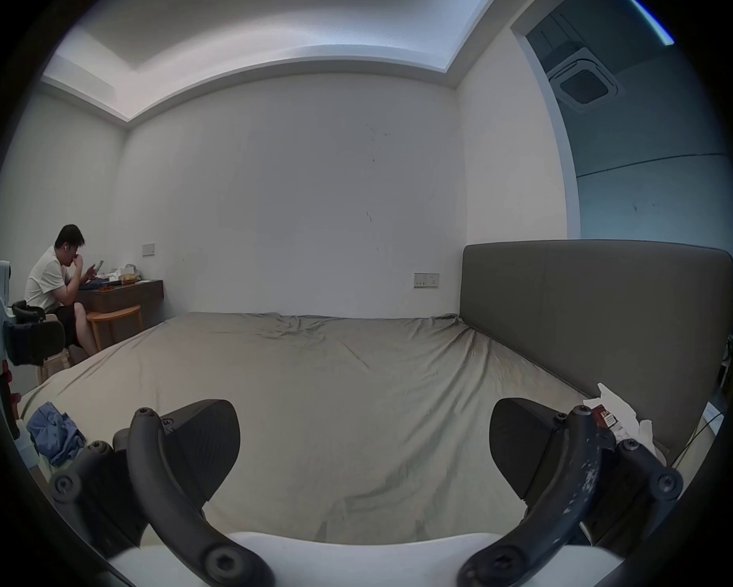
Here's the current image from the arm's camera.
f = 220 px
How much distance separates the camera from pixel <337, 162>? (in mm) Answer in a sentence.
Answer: Along the camera's viewing axis, pixel <337, 162> is 1281 millimeters out.
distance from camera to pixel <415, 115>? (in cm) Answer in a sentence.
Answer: Pixel <415, 115> appears at a camera distance of 125.9 centimeters.
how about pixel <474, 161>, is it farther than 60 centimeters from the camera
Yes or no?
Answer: yes
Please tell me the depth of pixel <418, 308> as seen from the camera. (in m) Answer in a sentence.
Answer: Along the camera's viewing axis, pixel <418, 308> is 1.466 meters out.
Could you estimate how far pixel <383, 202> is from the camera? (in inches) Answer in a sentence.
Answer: The camera is separated from pixel <383, 202> by 53.0 inches.
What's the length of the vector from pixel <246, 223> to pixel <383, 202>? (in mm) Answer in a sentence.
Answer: Taking depth into account, pixel <246, 223> and pixel <383, 202> are 905 millimeters apart.
